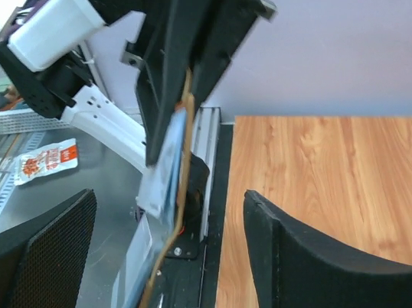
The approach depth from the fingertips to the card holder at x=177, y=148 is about 0.04 meters.
